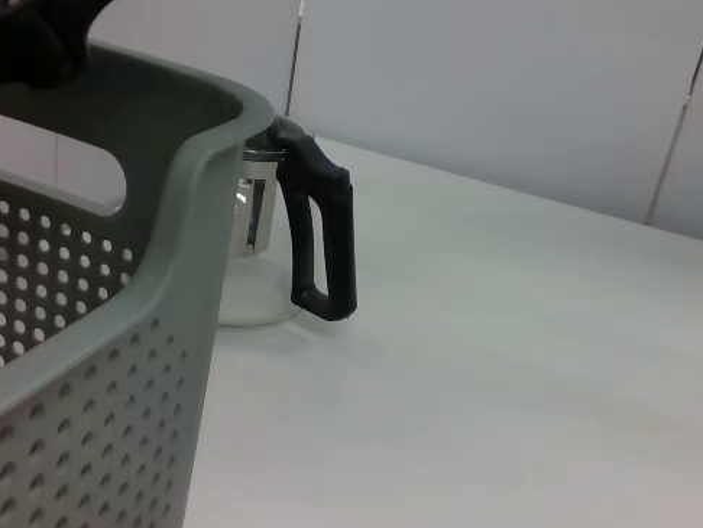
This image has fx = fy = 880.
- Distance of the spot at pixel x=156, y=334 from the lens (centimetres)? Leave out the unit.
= 25.2
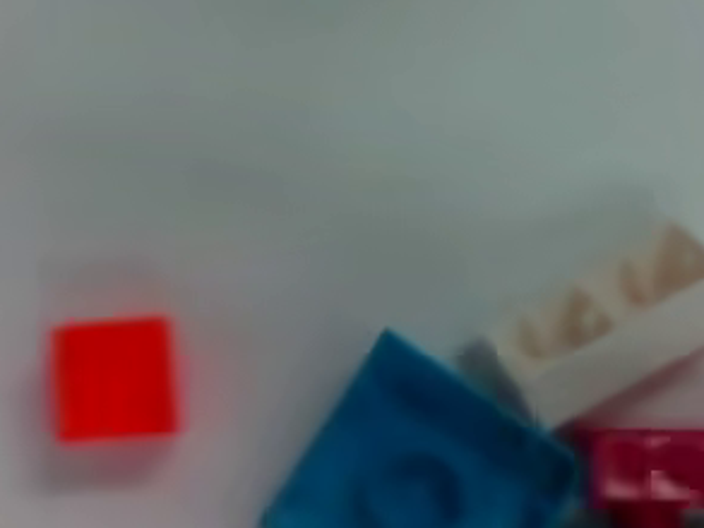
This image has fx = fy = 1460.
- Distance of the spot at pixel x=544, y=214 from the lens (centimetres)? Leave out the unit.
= 20.3
